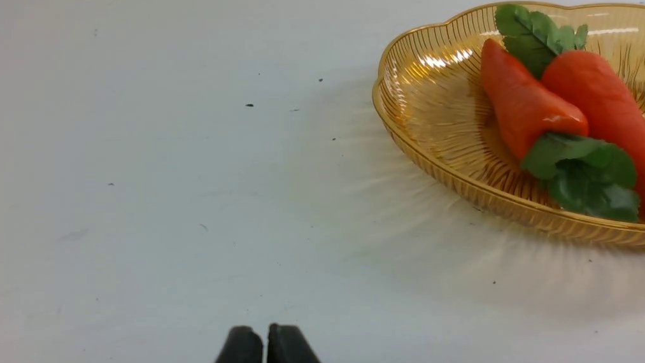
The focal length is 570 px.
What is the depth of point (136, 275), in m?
0.308
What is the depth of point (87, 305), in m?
0.294
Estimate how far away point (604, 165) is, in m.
0.291
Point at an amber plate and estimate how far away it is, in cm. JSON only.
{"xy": [433, 107], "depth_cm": 38.5}
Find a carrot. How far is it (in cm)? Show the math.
Location: (532, 111)
Opposite edges: (500, 131), (540, 82)
Size in the image = √((540 - 500)² + (131 - 82)²) = 63 px
Real size ≈ 3.6 cm
Distance from the camera = focal length · real size / size in the image = 570 · 3.6 / 63 = 32.6 cm
